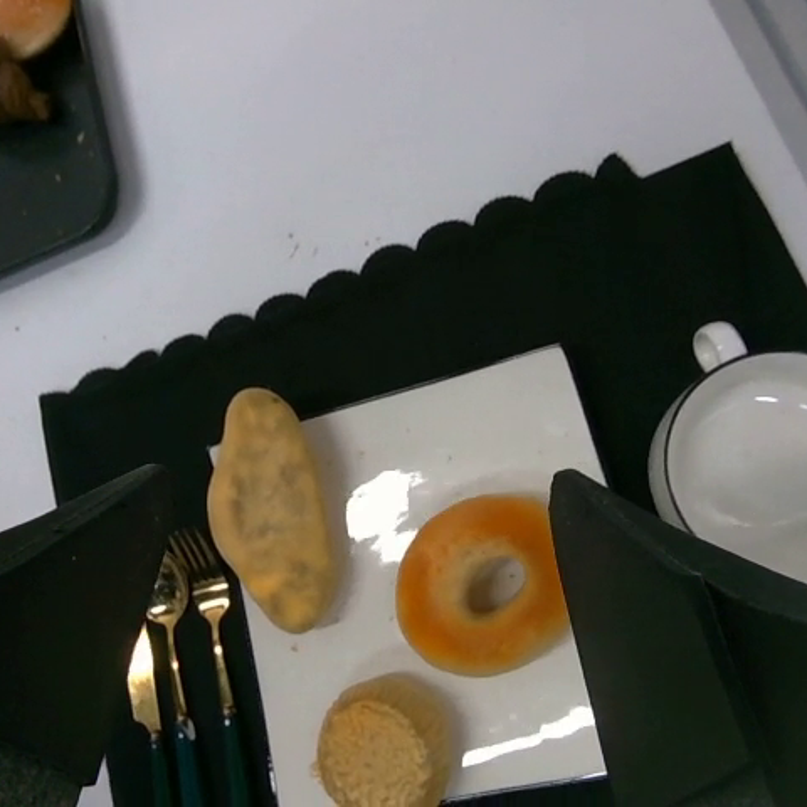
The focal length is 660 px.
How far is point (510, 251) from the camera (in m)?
0.390
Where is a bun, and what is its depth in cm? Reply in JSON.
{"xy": [380, 745], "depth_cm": 31.0}
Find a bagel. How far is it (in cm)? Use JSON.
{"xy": [483, 582], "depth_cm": 32.4}
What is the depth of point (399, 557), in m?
0.363
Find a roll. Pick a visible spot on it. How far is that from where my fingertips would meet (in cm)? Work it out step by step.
Where the fingertips would meet: pixel (357, 483), depth ≈ 14.9 cm
Roll: pixel (269, 508), depth ≈ 34.4 cm
Forward = object depth - fingertip depth = 34.4 - 14.9 = 19.5 cm
Right of the fingertips ≈ -5.3 cm
Down from the fingertips ≈ 3.8 cm
Straight-line distance = sqrt(forward^2 + right^2 + down^2) = sqrt(19.5^2 + (-5.3)^2 + 3.8^2) = 20.6 cm
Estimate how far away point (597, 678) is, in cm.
11.5
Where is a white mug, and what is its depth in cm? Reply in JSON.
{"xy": [780, 463], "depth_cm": 32.1}
